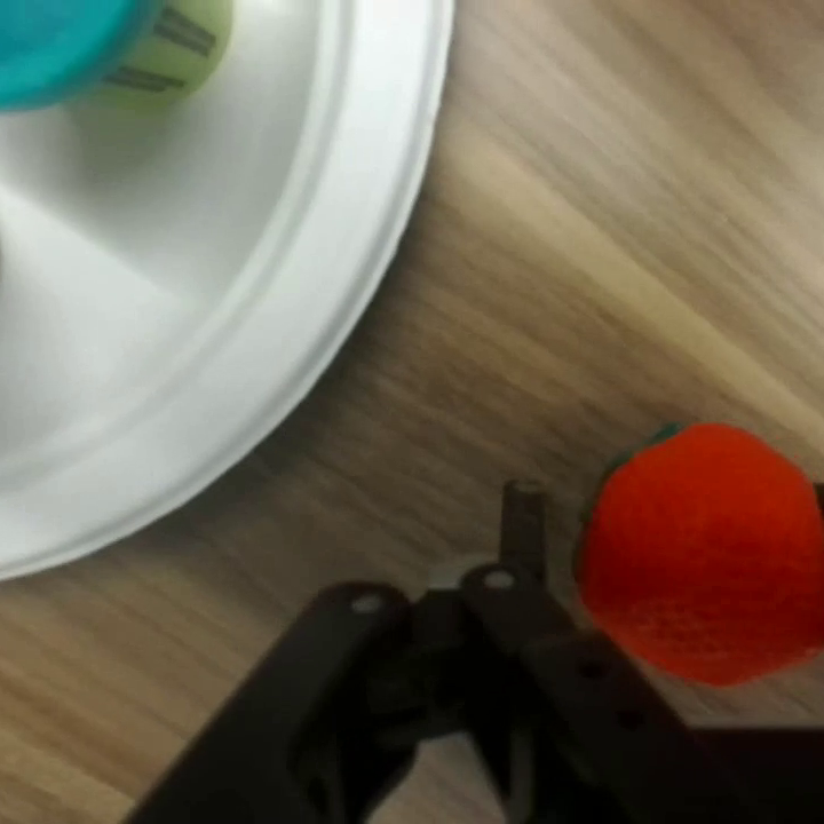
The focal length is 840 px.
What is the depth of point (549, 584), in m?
0.181
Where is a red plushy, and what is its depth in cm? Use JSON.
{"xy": [708, 562], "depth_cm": 13.9}
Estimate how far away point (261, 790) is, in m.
0.084
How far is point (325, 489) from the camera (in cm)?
17.3
